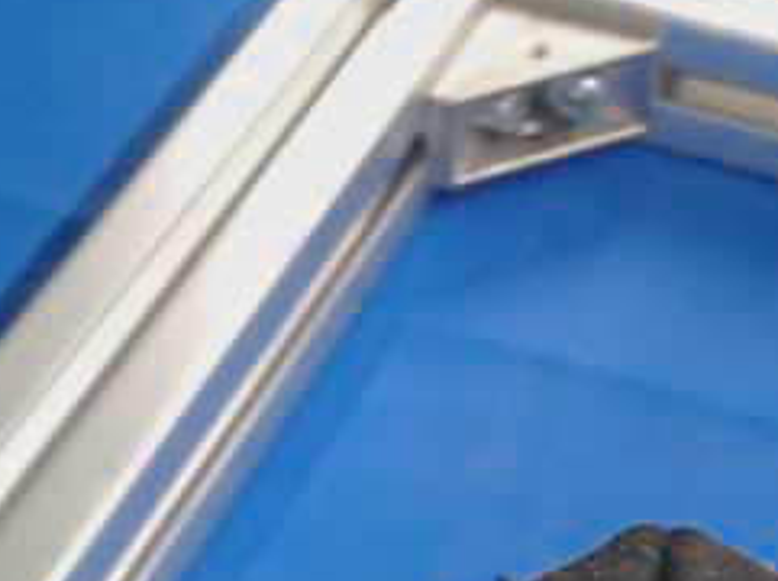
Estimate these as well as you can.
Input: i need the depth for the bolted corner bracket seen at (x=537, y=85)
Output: Approximately 334 millimetres.
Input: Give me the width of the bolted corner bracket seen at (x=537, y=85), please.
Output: Approximately 24 millimetres.
